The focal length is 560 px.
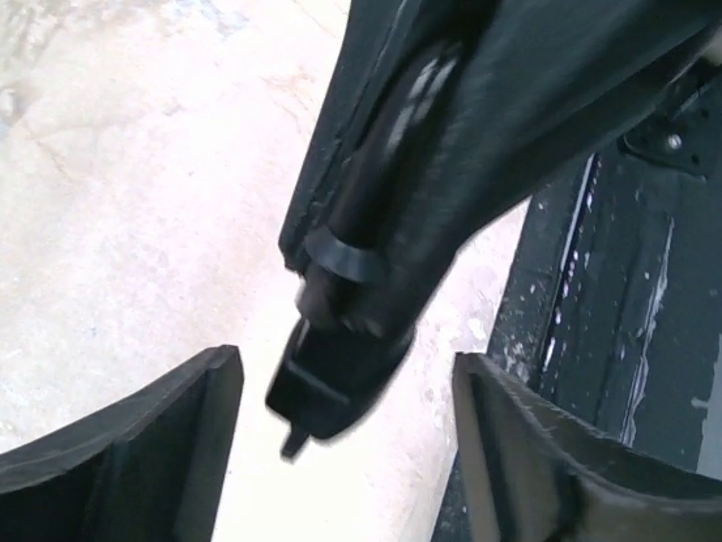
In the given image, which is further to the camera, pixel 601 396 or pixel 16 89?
pixel 16 89

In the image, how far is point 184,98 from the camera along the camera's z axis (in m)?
0.391

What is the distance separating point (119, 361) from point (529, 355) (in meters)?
0.259

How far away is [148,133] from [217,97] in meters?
0.053

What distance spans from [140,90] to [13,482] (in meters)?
0.375

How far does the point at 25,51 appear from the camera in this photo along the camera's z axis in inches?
15.37

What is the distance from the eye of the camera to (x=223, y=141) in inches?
15.18

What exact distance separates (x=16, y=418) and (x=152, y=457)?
0.306 m

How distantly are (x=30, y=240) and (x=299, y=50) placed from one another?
222 millimetres

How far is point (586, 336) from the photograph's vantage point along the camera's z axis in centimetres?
36.8

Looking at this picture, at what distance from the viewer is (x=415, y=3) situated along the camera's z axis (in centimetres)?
7.6

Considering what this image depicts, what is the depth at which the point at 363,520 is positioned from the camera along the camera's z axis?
1.097 ft

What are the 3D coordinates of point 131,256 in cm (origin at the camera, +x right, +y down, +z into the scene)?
(-14.7, -0.9, 36.1)

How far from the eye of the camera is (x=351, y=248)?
0.296 ft

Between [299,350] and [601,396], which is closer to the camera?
[299,350]

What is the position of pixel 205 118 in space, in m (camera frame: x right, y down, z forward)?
(-0.107, -0.105, 0.388)

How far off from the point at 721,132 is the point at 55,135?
473 mm

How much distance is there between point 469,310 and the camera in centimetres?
37.1

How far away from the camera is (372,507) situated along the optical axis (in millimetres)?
336

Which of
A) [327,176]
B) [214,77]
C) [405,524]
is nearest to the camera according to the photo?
[327,176]

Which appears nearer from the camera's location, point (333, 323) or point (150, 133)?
point (333, 323)

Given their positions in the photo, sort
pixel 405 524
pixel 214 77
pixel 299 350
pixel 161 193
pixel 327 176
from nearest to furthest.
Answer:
pixel 327 176
pixel 299 350
pixel 405 524
pixel 161 193
pixel 214 77

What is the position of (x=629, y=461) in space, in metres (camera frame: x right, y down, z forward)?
(0.037, 0.026, 0.076)
